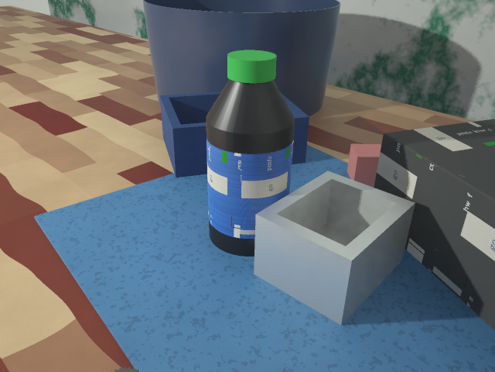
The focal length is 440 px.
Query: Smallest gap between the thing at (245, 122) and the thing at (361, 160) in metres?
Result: Approximately 0.094m.
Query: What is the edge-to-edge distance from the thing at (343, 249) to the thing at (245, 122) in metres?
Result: Approximately 0.005m.
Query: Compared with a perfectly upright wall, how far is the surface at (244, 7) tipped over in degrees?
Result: Approximately 3 degrees.
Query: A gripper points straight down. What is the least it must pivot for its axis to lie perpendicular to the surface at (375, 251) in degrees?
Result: Approximately 90 degrees.
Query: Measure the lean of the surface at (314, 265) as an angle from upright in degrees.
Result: Approximately 0 degrees.
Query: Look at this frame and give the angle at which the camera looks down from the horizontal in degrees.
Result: Approximately 29 degrees.
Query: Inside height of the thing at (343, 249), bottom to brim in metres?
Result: Approximately 0.037m.
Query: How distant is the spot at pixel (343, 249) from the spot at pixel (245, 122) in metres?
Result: Approximately 0.093m.
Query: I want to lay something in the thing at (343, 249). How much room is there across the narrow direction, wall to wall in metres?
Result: Approximately 0.048m.
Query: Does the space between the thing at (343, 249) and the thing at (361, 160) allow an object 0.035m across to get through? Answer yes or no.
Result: Yes.
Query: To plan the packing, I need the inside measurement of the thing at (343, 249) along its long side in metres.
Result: Approximately 0.063m.
